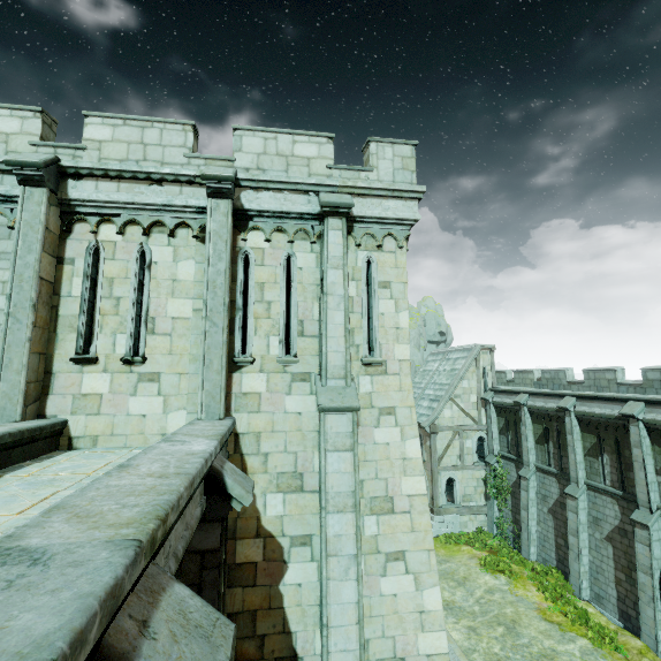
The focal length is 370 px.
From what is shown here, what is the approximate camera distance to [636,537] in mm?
16682

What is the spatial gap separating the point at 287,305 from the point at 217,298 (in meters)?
4.11

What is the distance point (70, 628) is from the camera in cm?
132

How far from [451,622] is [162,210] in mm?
20701

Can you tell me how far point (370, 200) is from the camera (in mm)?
8705

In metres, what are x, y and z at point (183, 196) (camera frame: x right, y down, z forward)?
(-3.26, -2.99, 7.99)

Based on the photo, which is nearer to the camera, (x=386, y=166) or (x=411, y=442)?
(x=411, y=442)

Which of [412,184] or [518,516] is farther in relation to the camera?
[518,516]

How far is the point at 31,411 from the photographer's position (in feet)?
23.0

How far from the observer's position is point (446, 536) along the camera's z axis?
86.2 feet

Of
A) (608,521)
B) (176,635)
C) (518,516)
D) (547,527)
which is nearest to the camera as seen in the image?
(176,635)

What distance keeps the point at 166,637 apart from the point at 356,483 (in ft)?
19.4

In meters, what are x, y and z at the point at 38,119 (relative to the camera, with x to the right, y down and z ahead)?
(-6.34, -4.60, 7.67)

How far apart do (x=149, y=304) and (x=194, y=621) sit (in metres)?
6.87

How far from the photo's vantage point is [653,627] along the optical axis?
15.8 meters

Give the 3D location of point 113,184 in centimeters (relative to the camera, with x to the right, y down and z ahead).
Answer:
(-471, -317, 776)

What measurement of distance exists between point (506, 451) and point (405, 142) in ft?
79.6

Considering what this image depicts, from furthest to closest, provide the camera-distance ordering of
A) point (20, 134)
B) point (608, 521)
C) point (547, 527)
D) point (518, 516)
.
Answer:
point (518, 516) → point (547, 527) → point (608, 521) → point (20, 134)

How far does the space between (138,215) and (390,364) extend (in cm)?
657

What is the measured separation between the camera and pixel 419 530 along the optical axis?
8.01 meters

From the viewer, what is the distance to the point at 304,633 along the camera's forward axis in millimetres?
7295

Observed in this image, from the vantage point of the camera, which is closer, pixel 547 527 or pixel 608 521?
pixel 608 521

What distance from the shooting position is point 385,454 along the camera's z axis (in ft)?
26.9
